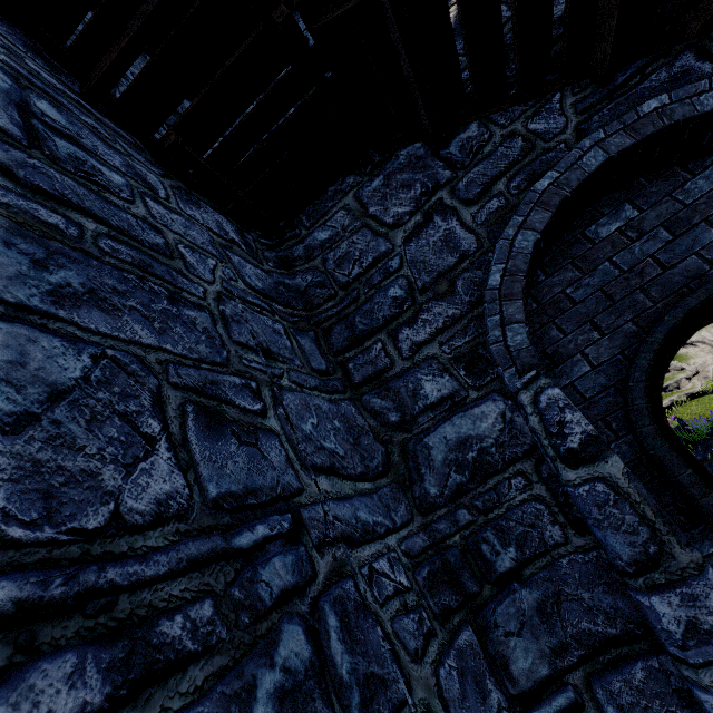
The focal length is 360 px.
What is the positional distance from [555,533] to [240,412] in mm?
2420

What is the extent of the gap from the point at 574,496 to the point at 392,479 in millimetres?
1332

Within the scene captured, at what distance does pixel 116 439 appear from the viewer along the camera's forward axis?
132 cm

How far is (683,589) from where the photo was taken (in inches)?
82.7

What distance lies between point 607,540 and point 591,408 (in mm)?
1163

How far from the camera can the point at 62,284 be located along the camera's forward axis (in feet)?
5.08

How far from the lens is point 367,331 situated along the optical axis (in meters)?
3.70

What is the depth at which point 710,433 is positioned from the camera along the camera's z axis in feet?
42.4

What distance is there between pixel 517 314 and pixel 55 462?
10.00 ft

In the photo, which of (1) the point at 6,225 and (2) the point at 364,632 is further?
(2) the point at 364,632

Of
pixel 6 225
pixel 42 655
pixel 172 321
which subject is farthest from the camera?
pixel 172 321

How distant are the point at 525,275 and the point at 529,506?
1870 mm

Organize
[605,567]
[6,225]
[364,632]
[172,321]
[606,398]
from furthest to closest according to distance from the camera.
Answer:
1. [606,398]
2. [605,567]
3. [172,321]
4. [364,632]
5. [6,225]

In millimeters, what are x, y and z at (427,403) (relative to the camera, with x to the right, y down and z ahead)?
(646, 432, 3256)

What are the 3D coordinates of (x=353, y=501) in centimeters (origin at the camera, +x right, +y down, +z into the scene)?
(-2, 100, 245)

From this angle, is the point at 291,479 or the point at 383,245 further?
the point at 383,245

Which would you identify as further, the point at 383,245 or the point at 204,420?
the point at 383,245

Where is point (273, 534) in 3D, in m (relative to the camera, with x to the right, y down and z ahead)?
(-0.39, 0.83, 1.67)

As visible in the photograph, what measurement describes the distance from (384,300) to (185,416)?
2453 mm

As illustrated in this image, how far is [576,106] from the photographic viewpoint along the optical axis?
3.26 meters

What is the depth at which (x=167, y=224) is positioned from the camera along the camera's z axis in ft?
8.83

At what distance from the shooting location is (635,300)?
3.15 m

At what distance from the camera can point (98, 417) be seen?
131cm
